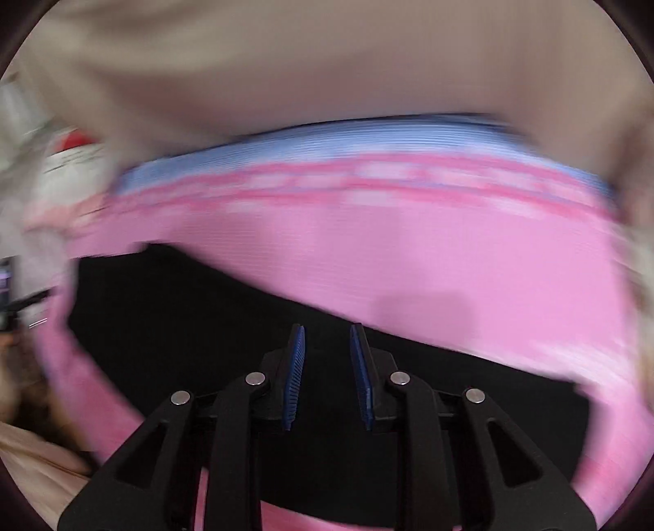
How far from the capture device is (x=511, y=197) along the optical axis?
0.264 meters

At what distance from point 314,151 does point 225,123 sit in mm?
186

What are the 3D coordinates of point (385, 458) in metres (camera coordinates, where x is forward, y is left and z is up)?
(0.155, -0.048, -0.153)

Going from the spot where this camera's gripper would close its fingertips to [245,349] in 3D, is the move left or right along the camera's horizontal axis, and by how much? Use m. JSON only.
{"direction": "left", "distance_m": 0.080}

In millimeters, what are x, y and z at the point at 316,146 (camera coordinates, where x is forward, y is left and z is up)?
(389, 16, 200)

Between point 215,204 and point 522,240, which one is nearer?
point 522,240

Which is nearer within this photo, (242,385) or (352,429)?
(242,385)

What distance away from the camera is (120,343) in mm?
262

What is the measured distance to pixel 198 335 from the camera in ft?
0.814

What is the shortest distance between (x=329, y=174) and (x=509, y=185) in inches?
10.40

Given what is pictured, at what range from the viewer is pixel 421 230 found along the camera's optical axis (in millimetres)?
270

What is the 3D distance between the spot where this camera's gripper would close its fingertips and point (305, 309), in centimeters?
11.6

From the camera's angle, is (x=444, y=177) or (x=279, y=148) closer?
(x=444, y=177)

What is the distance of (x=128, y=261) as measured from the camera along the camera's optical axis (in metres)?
0.330

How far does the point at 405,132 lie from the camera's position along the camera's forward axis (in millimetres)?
358

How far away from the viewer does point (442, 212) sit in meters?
0.277

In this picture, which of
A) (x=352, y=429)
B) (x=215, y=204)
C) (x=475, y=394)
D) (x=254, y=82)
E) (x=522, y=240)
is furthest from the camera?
(x=215, y=204)

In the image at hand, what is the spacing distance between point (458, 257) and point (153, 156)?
752 mm

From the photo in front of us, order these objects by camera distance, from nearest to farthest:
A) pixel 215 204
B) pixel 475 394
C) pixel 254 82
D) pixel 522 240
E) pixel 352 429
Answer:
pixel 475 394 → pixel 352 429 → pixel 522 240 → pixel 254 82 → pixel 215 204

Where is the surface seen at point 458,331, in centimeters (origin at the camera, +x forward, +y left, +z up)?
(20.4, -12.1, -6.0)

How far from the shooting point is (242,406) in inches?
2.54

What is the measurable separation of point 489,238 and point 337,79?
0.278 m

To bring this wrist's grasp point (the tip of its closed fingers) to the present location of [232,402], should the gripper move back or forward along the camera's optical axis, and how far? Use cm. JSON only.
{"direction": "back", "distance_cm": 6.4}

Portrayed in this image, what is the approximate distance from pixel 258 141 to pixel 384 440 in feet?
1.678

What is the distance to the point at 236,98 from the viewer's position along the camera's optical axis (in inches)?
12.11

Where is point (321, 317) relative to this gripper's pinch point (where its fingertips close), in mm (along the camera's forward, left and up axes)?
(106, 5, -12)

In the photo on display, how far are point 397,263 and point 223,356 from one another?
20.3 centimetres
